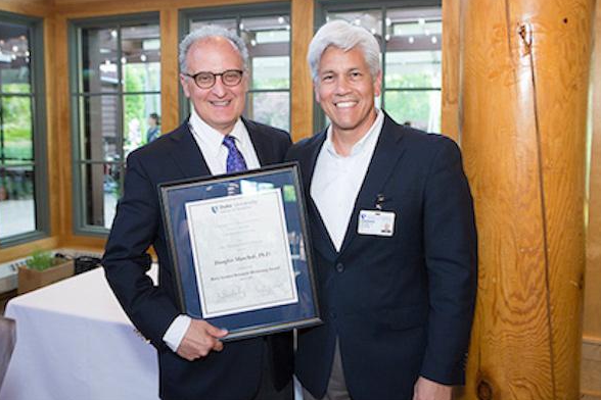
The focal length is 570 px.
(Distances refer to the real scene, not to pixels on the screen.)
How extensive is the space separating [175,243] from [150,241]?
0.15 m

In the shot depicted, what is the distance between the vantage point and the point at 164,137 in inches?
63.9

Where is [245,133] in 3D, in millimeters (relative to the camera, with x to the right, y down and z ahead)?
(-167, -204, 1734)

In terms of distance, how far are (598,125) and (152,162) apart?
2.21 meters

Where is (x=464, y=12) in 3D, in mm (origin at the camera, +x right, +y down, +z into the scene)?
(365, -417, 1263)

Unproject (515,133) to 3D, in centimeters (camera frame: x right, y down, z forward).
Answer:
(45, -14, 120)

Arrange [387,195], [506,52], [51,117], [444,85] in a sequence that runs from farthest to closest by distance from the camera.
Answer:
[51,117]
[444,85]
[387,195]
[506,52]

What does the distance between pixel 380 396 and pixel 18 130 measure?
513cm

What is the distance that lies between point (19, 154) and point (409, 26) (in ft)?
12.7

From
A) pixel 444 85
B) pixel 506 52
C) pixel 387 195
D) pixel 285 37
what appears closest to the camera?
pixel 506 52

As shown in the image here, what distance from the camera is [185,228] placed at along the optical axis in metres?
1.43

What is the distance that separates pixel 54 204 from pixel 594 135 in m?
5.01

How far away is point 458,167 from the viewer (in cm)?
136

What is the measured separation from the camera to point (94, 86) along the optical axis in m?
5.75

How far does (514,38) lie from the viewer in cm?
117

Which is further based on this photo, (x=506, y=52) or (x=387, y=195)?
(x=387, y=195)

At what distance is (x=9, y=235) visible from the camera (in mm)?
5442

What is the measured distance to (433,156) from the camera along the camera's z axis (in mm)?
1378

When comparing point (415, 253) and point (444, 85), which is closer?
point (415, 253)

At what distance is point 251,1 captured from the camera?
479 cm

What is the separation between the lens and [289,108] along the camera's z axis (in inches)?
189

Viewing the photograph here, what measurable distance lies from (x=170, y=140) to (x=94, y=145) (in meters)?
4.61

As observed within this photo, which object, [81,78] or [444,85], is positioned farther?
[81,78]
